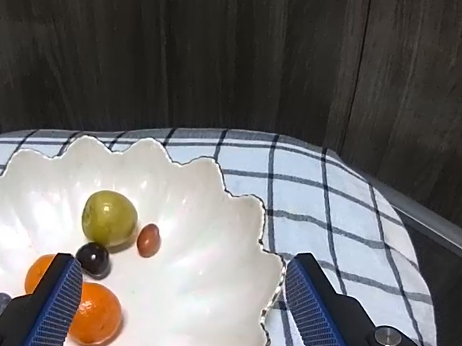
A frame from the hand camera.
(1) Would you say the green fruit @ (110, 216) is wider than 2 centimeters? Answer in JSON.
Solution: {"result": true}
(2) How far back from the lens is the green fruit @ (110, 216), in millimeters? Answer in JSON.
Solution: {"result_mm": 305}
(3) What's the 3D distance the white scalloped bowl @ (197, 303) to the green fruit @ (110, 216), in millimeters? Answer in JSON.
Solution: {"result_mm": 98}
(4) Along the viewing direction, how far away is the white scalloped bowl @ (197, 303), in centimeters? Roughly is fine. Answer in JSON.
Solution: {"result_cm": 28}
